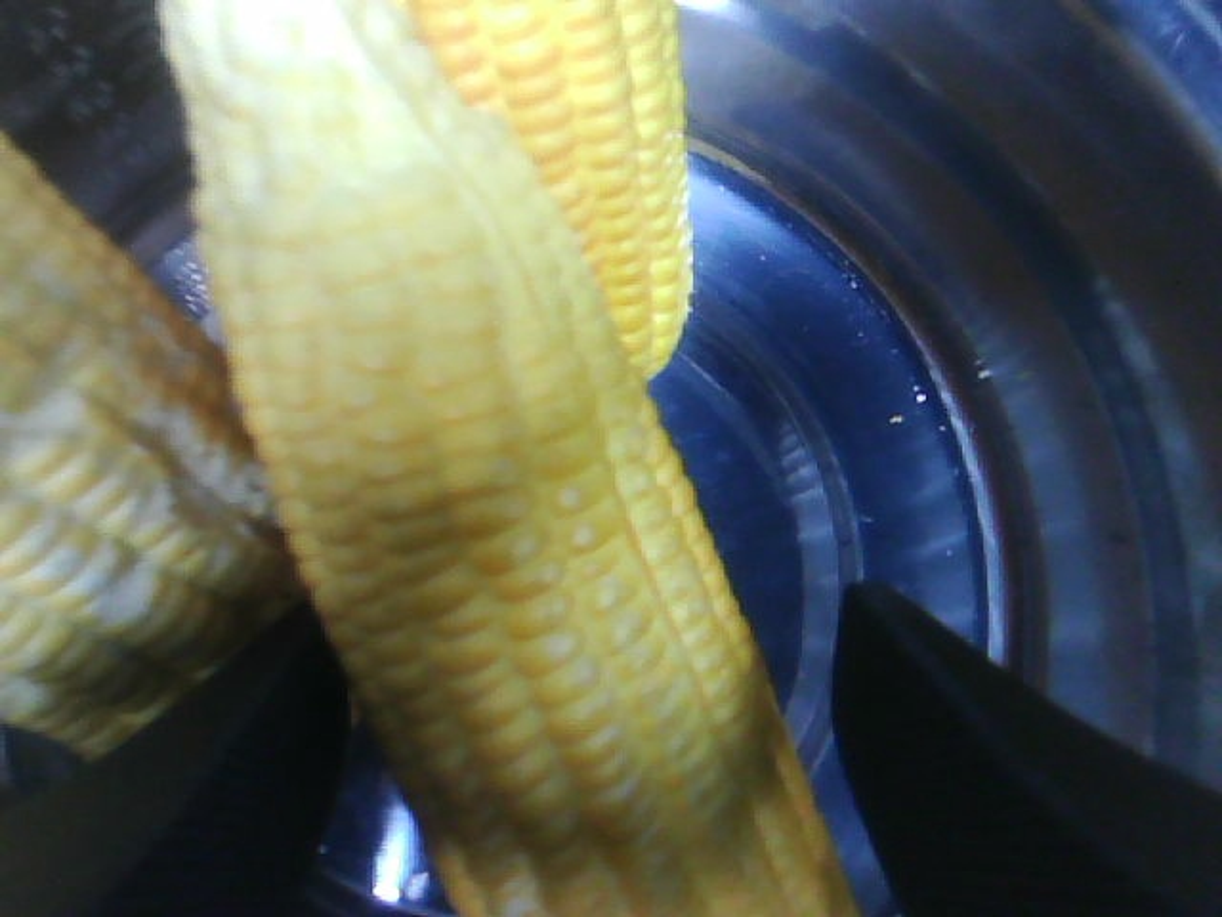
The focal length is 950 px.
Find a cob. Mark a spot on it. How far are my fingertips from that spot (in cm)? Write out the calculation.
Where the fingertips would meet: at (588, 656), depth ≈ 12.0 cm
Cob: at (493, 524), depth ≈ 8.6 cm
Ahead = object depth - fingertip depth = 8.6 - 12.0 = -3.4 cm
Right of the fingertips ≈ -0.9 cm
Down from the fingertips ≈ -2.1 cm
Straight-line distance = sqrt(ahead^2 + right^2 + down^2) = sqrt((-3.4)^2 + (-0.9)^2 + (-2.1)^2) = 4.1 cm
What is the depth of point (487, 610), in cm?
8.8
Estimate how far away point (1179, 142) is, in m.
0.127
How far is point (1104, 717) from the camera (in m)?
0.171
